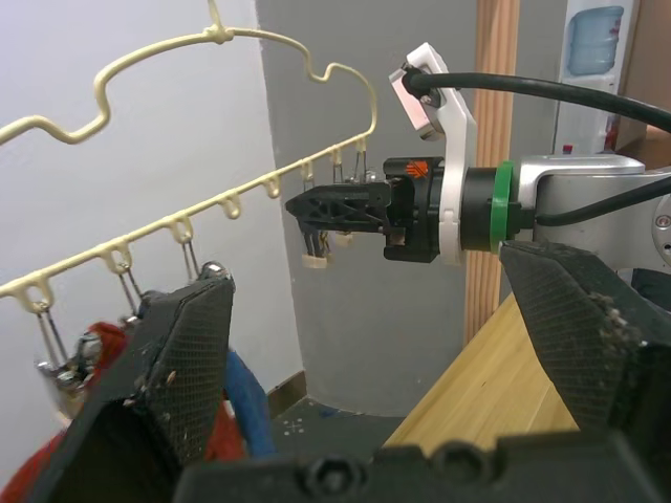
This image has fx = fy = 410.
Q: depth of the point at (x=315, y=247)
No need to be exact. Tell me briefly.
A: Close to 11 inches.
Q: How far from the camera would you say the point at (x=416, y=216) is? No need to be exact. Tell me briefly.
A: Roughly 9 inches.
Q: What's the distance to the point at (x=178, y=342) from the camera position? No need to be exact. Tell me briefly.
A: The point at (x=178, y=342) sits about 3 inches away.
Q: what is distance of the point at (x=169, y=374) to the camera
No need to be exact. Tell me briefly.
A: 3 inches, roughly.
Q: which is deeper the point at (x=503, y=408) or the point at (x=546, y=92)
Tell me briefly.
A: It would be the point at (x=503, y=408).
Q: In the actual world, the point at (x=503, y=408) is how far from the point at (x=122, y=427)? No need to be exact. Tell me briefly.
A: Estimated: 17 inches.
